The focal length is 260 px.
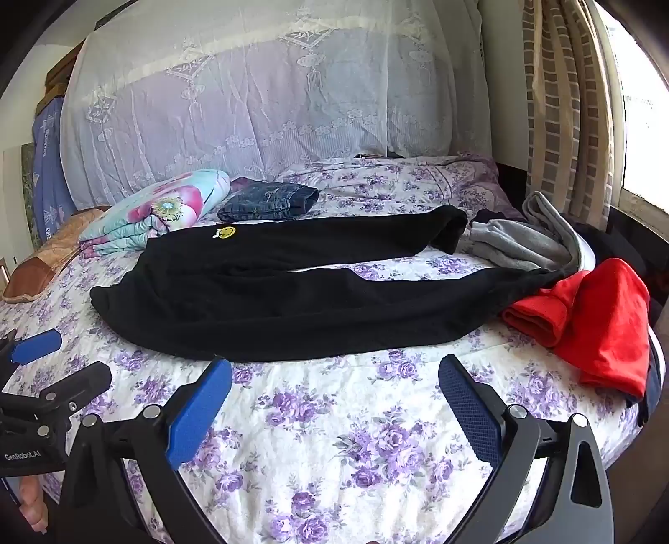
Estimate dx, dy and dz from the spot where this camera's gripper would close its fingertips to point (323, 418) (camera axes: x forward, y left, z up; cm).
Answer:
(6.1, 1.1, -7.4)

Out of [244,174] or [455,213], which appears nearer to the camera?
[455,213]

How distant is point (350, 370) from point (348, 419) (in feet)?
0.17

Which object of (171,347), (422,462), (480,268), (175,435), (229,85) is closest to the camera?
(175,435)

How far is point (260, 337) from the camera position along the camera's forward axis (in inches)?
9.62

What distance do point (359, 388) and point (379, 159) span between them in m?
0.76

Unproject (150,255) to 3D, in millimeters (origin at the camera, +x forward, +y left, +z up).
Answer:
(408, 365, 57)

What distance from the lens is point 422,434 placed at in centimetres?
17.8

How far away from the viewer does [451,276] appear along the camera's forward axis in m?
0.40

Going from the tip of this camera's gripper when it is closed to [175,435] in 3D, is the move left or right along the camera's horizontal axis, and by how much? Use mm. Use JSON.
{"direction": "left", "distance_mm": 47}

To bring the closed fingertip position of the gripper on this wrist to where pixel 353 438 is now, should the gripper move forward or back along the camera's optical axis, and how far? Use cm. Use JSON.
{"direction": "forward", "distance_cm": 4.6}

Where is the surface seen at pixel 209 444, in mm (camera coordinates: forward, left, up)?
(157, 100, -127)

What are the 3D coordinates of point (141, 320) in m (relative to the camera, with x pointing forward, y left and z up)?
(0.246, 0.236, -0.044)

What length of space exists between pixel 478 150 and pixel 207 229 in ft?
2.95

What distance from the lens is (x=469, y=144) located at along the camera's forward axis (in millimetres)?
729

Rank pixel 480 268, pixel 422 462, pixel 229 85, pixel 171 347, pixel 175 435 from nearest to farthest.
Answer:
pixel 175 435 → pixel 422 462 → pixel 171 347 → pixel 480 268 → pixel 229 85

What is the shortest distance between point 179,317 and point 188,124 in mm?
787

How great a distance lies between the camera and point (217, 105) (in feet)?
2.16

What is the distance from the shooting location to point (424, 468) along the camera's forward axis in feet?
0.50

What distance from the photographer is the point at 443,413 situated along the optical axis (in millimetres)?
194

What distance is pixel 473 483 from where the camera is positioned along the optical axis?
0.434 ft

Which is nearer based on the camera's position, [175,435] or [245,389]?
[175,435]

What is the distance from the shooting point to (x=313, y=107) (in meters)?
0.69

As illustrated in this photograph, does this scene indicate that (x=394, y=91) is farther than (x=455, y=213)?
Yes

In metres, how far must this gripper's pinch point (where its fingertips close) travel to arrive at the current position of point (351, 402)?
0.10

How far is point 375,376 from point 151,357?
0.24 meters
